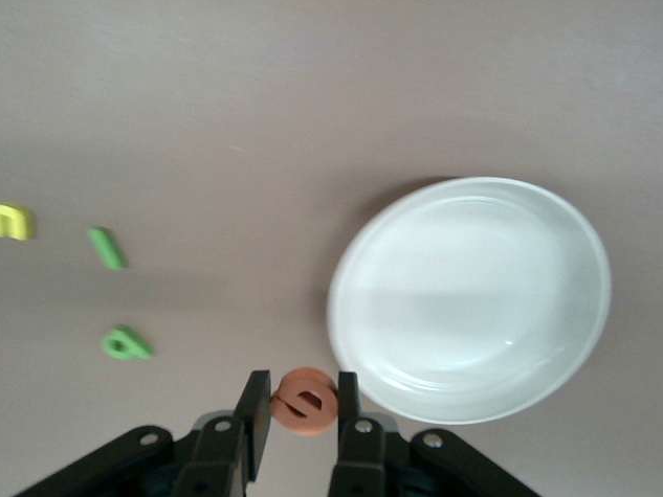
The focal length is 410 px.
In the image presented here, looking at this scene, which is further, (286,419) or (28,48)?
(28,48)

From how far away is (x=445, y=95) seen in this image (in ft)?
0.865

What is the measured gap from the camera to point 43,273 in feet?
0.998

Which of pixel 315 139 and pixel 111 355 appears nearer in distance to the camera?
pixel 315 139

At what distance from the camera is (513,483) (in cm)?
9.3

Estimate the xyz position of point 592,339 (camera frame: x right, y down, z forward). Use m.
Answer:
(0.191, 0.067, 0.293)

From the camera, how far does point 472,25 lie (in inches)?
9.86

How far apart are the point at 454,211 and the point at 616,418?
24.0cm

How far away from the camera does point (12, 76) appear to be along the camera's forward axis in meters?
0.260

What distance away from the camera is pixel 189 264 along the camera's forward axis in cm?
30.2

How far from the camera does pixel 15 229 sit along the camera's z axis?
285 millimetres

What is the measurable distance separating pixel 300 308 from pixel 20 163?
22.0 centimetres

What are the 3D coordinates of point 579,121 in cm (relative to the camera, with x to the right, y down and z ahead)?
(16.6, -8.5, 26.9)

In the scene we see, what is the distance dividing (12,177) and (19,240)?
47 millimetres

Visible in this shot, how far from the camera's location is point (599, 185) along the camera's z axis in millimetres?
282

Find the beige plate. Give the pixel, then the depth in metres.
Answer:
(472,300), 0.308 metres

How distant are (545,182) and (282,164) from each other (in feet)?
0.603

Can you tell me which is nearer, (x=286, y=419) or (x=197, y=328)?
(x=286, y=419)
